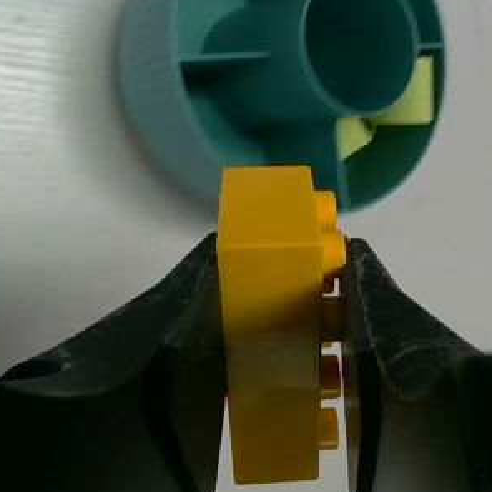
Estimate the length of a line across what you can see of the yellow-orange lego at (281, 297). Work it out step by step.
Actual size ~ 7.0 cm
Endpoints: (281, 167), (281, 481)
Apparent size = 481 - 167 = 314 px
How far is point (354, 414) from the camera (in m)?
0.103
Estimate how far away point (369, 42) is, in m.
0.305
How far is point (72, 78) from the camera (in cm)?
32.1
